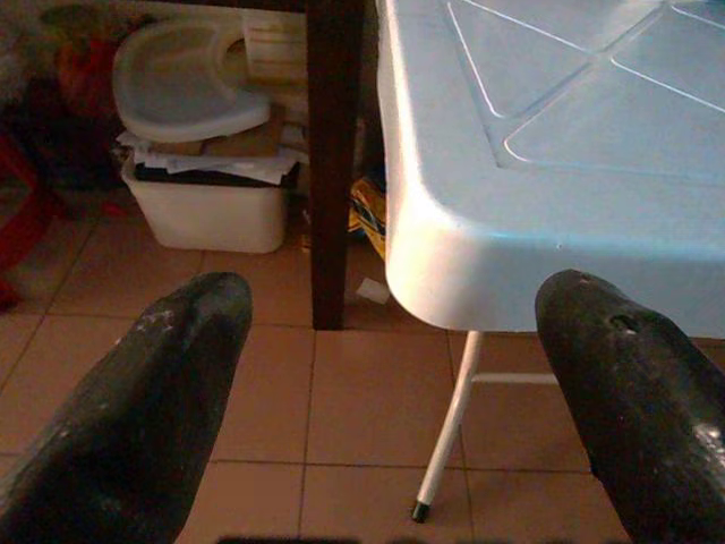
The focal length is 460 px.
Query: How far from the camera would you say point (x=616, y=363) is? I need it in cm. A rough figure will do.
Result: 7 centimeters
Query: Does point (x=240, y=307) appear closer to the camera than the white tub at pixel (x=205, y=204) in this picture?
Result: yes
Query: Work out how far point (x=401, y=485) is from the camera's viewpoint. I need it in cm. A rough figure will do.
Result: 76 centimeters
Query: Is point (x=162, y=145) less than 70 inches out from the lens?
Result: yes
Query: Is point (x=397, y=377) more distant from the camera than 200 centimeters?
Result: no
